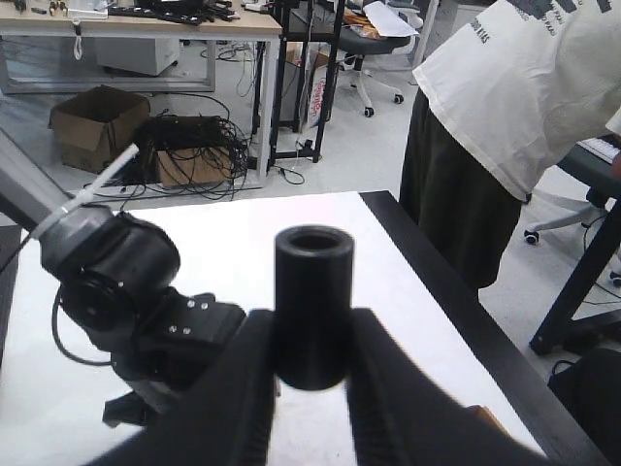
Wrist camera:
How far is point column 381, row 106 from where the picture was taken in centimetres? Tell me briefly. Somewhere near 312 centimetres.
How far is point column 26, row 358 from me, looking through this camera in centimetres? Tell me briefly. Approximately 57 centimetres.
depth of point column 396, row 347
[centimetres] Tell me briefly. Estimated at 10 centimetres.
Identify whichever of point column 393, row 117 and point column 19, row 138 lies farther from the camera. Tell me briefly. I think point column 393, row 117.
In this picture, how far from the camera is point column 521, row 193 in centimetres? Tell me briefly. About 94 centimetres.
